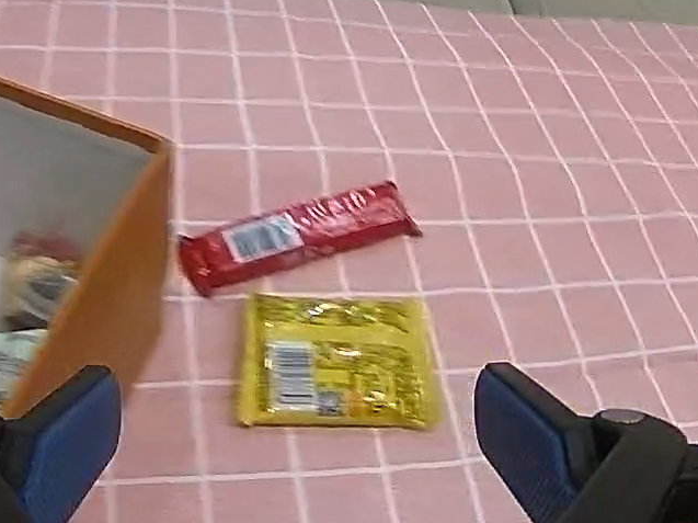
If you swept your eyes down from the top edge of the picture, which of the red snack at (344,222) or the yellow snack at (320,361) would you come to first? the red snack
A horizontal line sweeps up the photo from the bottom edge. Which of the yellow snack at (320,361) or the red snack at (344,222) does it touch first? the yellow snack
